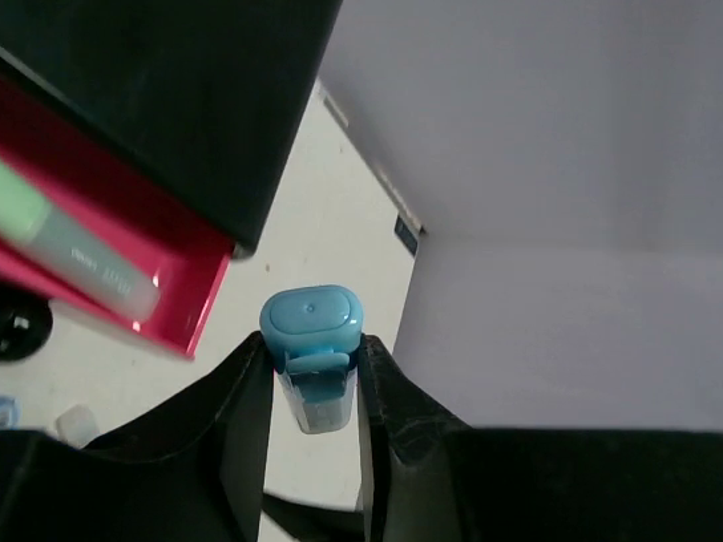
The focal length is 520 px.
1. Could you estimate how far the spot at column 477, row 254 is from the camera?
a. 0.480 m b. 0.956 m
b
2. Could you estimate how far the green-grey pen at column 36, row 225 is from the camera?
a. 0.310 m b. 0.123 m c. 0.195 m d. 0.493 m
c
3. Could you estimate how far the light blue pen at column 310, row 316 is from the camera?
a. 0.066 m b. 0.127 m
b
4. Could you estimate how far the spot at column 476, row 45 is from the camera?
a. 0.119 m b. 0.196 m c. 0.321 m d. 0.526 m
d
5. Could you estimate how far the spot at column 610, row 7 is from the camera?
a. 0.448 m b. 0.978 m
a
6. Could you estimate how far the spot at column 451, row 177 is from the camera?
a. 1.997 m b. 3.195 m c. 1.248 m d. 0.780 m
d
